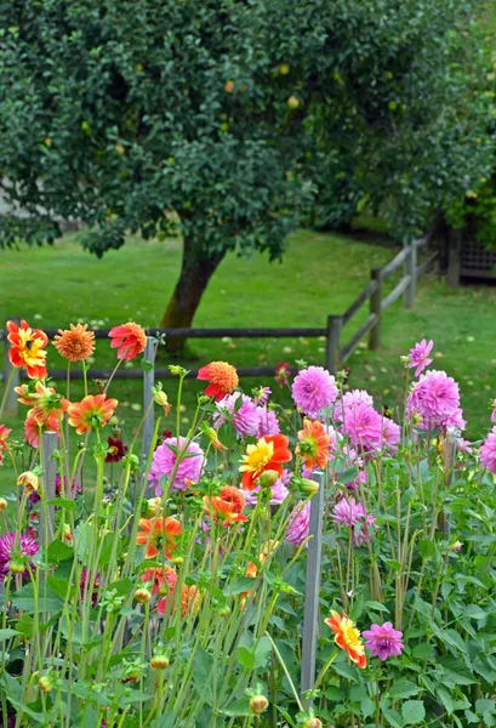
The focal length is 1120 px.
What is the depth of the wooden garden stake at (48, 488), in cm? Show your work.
Endpoints: (49, 431), (47, 544)
True size ≈ 23.6 cm
Size in pixels = √((49 - 47)² + (544 - 431)²) = 113 px
Distance from the camera = focal length × true size / size in pixels = 1120 × 23.6 / 113 = 233.9 cm
